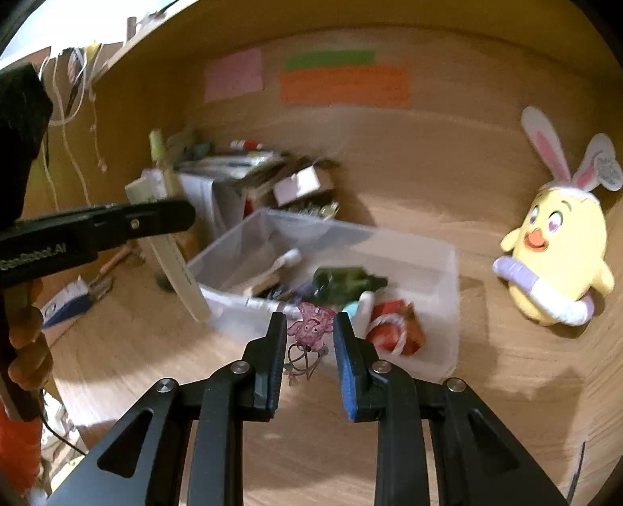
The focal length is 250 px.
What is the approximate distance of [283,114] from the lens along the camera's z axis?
367 millimetres

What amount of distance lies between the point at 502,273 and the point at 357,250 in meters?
0.192

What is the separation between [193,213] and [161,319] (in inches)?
8.56

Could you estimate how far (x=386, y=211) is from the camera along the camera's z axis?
38.7cm

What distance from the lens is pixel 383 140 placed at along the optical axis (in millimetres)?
328

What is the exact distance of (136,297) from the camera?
1.002 ft

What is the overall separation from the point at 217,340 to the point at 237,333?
0.037 m

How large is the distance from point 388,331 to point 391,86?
0.318 metres

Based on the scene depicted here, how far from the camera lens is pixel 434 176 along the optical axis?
323 mm

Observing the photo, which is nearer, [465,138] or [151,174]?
[465,138]

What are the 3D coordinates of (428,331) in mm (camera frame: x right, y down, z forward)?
(130, 86, 241)

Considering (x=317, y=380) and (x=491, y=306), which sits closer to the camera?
(x=317, y=380)

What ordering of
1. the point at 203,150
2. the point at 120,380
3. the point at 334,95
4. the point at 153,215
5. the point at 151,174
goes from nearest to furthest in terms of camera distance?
1. the point at 153,215
2. the point at 120,380
3. the point at 334,95
4. the point at 151,174
5. the point at 203,150

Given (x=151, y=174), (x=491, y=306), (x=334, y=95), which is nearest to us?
(x=491, y=306)

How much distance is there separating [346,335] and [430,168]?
0.317 m

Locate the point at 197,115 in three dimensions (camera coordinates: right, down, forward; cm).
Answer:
(-24.1, -29.8, 42.7)

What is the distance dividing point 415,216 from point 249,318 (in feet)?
0.994

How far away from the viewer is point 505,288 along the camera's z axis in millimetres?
276

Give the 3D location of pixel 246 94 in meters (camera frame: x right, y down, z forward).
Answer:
(-0.116, -0.289, 0.368)

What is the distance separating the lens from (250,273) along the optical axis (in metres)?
0.325

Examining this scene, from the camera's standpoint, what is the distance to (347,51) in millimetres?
268

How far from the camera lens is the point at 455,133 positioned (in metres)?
0.273

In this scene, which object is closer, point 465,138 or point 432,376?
point 432,376
